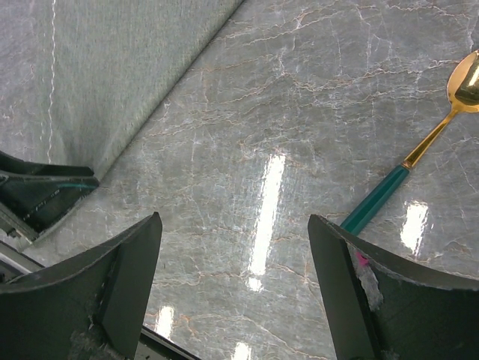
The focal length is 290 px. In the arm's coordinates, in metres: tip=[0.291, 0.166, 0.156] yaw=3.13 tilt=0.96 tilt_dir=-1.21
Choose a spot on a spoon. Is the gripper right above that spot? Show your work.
Spoon: at (419, 150)
Where the gripper would land: (305, 202)
Gap right in the picture ≈ 0.092 m
Gap up in the picture ≈ 0.044 m
Picture right, in the arm's axes = (cos(yaw), sin(yaw)) = (cos(3.13), sin(3.13)) = (-1.000, 0.012)
Picture up, in the arm's axes = (-sin(yaw), cos(yaw)) = (-0.012, -1.000)
Move = gap right * picture right + gap up * picture up = 0.092 * (-1.000, 0.012) + 0.044 * (-0.012, -1.000) = (-0.093, -0.043) m
Goal = tip + move = (0.291, 0.166) + (-0.093, -0.043) = (0.198, 0.123) m
Distance to move = sqrt((-0.093)^2 + (-0.043)^2) = 0.102 m
Lined up (within 0.02 m)? 0.102 >= 0.02, so no
